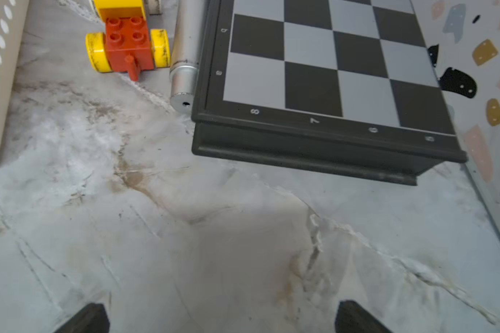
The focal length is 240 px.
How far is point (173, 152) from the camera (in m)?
0.18
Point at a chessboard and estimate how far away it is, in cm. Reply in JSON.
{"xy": [318, 81], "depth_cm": 17.1}
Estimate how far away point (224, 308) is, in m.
0.15
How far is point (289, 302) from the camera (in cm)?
15.3
